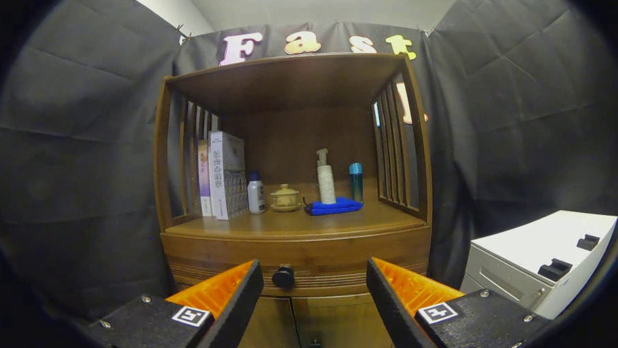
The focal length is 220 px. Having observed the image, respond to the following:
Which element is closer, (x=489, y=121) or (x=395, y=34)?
(x=489, y=121)

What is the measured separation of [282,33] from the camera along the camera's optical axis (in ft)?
4.408

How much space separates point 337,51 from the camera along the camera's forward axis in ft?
4.292

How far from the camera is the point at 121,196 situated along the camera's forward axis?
700 millimetres

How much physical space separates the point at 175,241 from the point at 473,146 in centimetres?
128.3

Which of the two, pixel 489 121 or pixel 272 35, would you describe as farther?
pixel 272 35

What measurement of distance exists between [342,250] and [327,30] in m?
1.695

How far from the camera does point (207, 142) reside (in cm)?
55.6

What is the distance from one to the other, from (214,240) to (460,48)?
1561 millimetres

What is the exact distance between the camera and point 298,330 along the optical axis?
1.120ft

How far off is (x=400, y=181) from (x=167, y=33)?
1707 mm

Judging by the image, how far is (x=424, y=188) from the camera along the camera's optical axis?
0.363 metres

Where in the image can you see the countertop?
(292, 224)

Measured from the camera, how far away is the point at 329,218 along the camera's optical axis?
0.490 metres

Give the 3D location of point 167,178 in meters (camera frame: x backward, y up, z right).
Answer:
(-0.403, -0.014, -0.301)

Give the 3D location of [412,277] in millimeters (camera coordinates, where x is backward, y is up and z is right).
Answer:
(-106, -69, 60)

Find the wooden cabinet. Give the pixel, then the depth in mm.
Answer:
[295, 254], 357 mm

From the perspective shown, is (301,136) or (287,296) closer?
(287,296)

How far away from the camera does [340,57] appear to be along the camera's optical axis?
38.4cm
